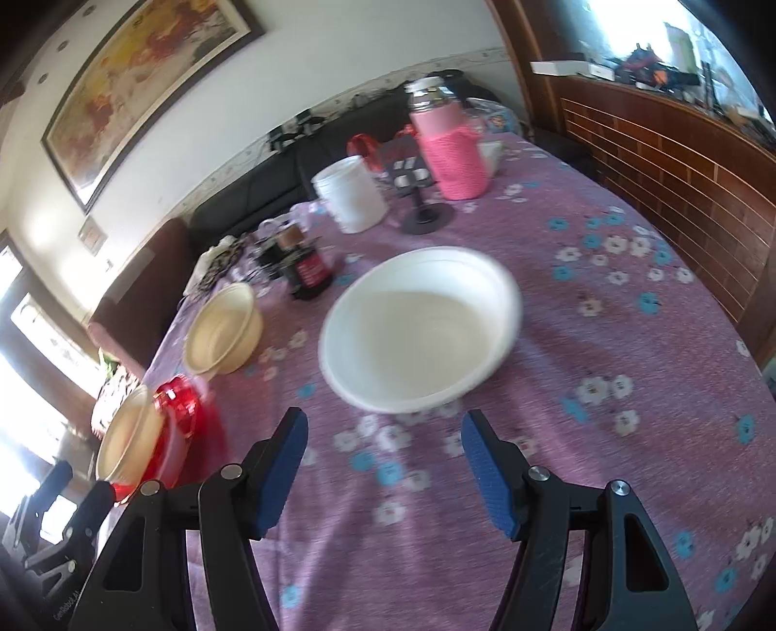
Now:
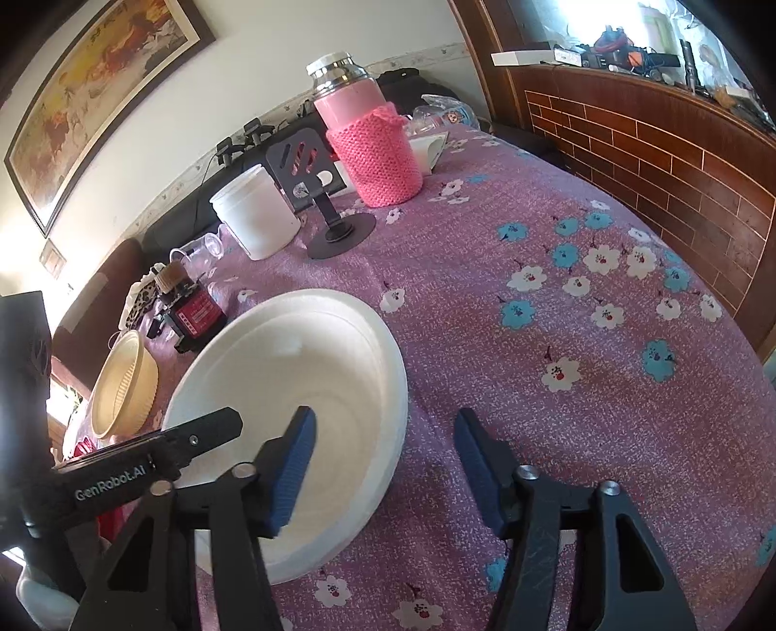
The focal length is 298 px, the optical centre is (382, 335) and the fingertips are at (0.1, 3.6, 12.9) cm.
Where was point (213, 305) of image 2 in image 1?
[324, 263]
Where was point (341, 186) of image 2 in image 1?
[433, 181]
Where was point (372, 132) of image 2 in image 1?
[458, 143]
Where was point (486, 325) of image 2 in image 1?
[544, 279]
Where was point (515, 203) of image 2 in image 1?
[560, 205]
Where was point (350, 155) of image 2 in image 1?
[439, 158]
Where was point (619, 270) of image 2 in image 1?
[625, 251]
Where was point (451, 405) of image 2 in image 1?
[528, 321]
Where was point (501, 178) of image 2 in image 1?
[549, 186]
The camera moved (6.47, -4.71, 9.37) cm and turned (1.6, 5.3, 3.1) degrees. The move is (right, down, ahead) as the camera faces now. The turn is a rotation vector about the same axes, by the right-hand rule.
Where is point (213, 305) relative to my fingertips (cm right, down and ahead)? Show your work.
In image 1: (324, 263)
Lens distortion: too large to triangulate
Depth ≈ 27.5 cm
Right of the camera ≈ -17.8 cm
Down from the camera ≈ -3.2 cm
From the fingertips = (right, down, depth) - fingertips = (-17.8, -3.2, 27.5) - (0.1, 3.6, 12.9) = (-17.9, -6.8, 14.6) cm
Between the fingers? no
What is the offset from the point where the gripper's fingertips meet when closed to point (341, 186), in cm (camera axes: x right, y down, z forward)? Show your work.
In image 1: (433, 181)
Lens distortion: too large to triangulate
Depth ≈ 26.9 cm
Right of the camera ≈ -4.1 cm
Down from the camera ≈ -14.8 cm
From the fingertips = (right, down, depth) - fingertips = (-4.1, -14.8, 26.9) - (0.1, 3.6, 12.9) = (-4.2, -18.4, 14.0) cm
Between the fingers? no
